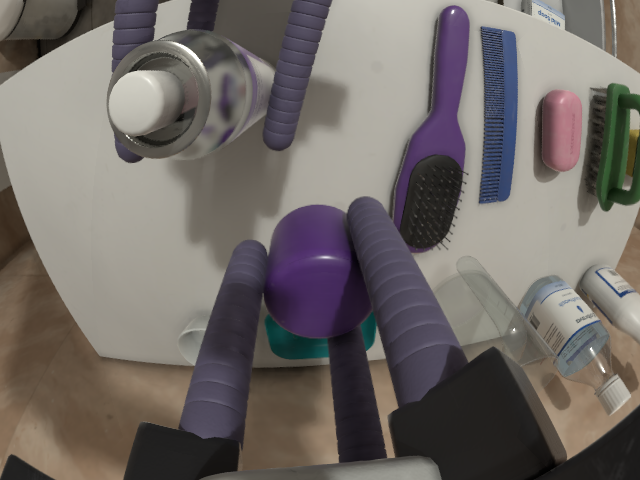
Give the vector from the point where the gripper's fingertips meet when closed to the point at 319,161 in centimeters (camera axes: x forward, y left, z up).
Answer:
(10.0, 0.0, 7.4)

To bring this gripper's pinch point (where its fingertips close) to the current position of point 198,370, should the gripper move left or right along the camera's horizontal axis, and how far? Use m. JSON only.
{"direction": "left", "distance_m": 0.032}

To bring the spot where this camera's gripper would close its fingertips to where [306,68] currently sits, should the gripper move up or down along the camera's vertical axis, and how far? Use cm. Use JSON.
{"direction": "up", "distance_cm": 8.5}

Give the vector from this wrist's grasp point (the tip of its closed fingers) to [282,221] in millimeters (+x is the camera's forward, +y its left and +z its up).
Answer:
(-6, 17, 16)

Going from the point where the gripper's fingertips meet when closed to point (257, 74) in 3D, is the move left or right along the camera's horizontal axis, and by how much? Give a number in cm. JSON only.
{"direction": "left", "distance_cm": 2.2}

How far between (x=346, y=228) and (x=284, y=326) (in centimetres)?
4.8

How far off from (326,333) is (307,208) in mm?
56

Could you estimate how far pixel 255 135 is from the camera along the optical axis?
226 millimetres

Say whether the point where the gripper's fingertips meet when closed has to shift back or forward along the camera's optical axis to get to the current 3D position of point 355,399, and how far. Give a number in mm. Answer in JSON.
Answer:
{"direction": "back", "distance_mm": 46}

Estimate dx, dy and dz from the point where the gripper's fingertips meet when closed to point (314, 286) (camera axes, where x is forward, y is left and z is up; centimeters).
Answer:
(-3.5, 0.1, -1.0)

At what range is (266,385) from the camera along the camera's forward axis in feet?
1.17

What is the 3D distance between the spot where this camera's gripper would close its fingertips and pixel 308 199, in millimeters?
126

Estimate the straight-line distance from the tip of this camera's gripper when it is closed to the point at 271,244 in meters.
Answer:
0.02

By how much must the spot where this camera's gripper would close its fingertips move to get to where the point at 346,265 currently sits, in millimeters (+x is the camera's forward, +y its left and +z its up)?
(-38, -10, -1)

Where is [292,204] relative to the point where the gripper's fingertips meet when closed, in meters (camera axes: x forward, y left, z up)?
(0.119, 0.024, 0.039)

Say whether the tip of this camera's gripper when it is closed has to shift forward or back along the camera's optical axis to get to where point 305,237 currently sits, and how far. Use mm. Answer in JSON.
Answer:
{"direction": "back", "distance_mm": 30}

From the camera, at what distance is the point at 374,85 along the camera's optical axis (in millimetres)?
210

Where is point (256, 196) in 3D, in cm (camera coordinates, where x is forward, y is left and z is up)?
(25.4, 5.7, 3.9)

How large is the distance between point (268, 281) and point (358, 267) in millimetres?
34

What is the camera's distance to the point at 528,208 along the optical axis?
27.5 centimetres
